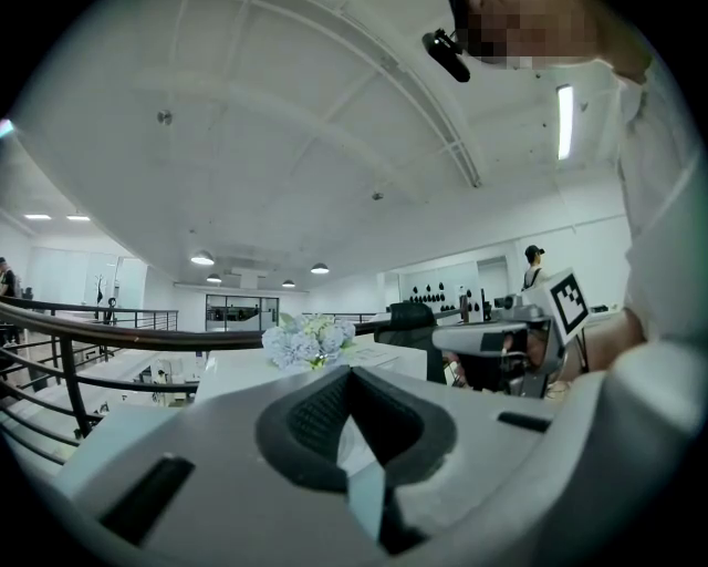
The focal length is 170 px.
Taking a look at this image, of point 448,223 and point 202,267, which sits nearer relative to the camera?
point 448,223

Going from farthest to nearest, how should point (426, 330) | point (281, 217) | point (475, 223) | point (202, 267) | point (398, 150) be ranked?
point (202, 267)
point (281, 217)
point (475, 223)
point (398, 150)
point (426, 330)

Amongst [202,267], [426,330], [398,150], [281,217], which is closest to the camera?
[426,330]

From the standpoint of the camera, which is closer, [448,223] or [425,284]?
[448,223]

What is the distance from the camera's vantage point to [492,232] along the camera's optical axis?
2737 mm

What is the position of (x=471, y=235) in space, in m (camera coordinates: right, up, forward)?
(2.526, 1.007, 3.049)

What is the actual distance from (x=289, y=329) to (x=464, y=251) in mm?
3967

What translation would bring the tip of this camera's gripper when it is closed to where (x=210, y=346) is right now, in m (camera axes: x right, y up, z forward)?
(-0.569, -0.198, 0.406)

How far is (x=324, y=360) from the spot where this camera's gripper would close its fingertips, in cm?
17.9

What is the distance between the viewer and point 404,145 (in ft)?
7.589

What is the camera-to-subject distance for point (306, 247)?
225.46 inches

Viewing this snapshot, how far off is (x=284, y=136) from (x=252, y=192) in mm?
1547

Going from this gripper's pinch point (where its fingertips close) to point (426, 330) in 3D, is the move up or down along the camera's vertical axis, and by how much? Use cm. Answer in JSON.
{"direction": "down", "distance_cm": 25.6}

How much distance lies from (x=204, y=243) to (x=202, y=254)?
6.685 feet

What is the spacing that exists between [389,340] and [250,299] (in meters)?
6.848

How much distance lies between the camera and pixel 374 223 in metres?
4.771

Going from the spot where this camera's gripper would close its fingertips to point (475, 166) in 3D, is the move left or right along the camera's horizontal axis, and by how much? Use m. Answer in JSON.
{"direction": "right", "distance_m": 2.311}

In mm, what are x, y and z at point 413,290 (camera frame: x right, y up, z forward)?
(2166, -297, 5816)

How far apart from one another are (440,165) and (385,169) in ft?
3.718

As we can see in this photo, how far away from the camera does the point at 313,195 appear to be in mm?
3460

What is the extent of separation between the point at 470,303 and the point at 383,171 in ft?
14.713

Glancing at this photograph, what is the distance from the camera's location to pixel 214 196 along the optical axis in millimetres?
2802

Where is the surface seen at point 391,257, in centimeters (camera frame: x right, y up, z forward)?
(102.6, 68.0, 442.6)

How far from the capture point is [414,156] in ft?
8.311

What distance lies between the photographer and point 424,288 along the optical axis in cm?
559.5

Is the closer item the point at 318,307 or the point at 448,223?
the point at 448,223

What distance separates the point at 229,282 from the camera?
5714 mm
